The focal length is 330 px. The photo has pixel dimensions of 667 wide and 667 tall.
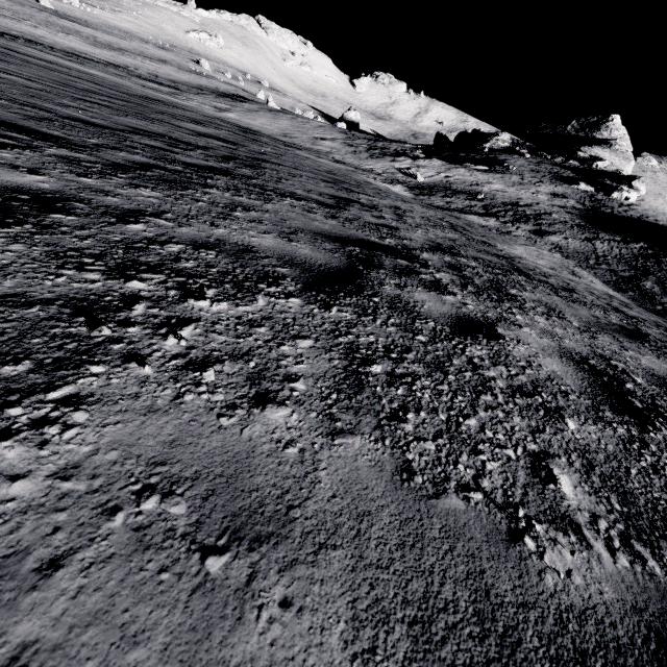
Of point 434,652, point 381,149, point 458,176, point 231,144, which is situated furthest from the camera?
point 381,149

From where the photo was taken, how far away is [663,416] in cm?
229

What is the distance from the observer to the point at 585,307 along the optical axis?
18.1 feet

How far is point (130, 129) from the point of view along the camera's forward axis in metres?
6.42

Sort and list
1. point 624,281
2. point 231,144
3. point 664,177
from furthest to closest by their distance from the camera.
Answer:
point 664,177
point 624,281
point 231,144

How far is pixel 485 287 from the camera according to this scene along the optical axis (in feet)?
13.8

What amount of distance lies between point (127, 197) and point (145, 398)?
2.36m

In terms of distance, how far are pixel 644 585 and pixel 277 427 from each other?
1.19 meters

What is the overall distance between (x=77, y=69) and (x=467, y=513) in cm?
2711

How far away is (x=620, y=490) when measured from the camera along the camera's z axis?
1.38 m

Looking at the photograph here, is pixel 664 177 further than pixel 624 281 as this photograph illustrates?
Yes

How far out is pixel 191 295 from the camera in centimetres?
164

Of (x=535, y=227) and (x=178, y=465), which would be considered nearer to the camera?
(x=178, y=465)

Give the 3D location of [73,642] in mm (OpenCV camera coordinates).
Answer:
(-412, 490, 529)

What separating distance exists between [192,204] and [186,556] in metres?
3.11

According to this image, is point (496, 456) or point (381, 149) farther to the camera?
point (381, 149)

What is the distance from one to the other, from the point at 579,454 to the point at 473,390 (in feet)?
1.70

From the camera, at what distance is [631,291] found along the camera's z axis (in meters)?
13.5

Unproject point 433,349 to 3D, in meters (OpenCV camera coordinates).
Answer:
(0.60, 0.10, 2.01)

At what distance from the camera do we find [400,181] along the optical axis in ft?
79.2

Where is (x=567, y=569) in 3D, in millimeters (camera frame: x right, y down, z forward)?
(668, 674, 952)

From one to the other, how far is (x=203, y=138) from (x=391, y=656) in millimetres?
11341

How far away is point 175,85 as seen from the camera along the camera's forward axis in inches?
1206
